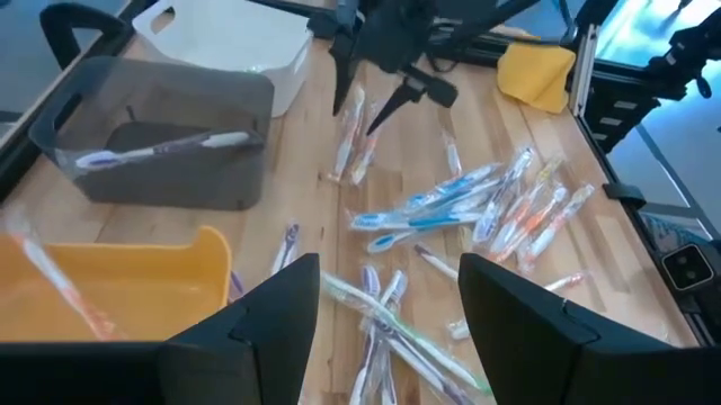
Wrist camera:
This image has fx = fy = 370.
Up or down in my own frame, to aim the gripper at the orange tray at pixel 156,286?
down

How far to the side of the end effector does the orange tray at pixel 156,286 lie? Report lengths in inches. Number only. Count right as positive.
-7.5

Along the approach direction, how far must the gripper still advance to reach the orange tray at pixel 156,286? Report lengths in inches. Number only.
6.9

